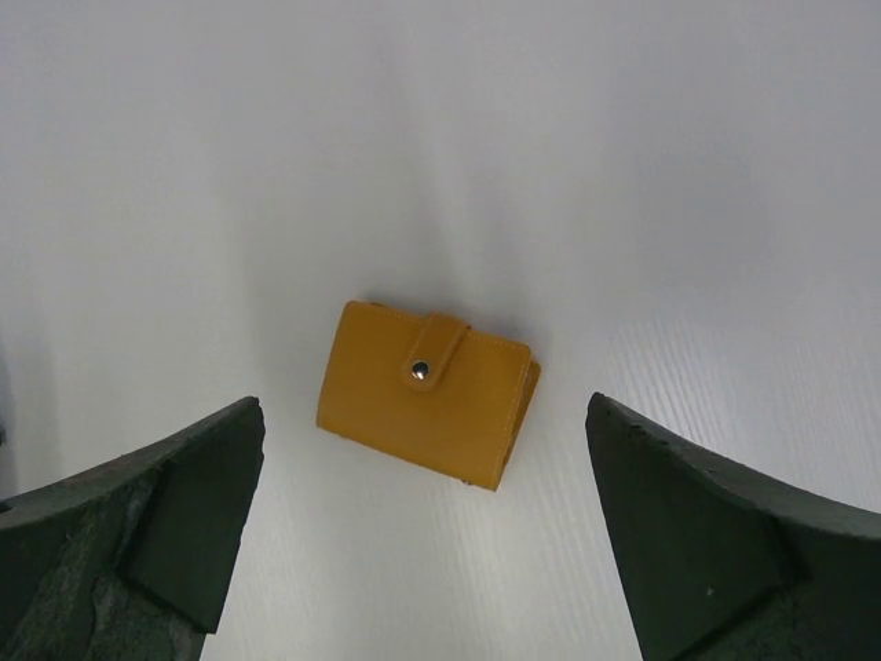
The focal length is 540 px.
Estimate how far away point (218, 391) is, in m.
0.324
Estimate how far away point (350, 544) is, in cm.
30.5
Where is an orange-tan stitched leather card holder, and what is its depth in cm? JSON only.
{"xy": [432, 391], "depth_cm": 28.2}
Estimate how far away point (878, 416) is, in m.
0.257
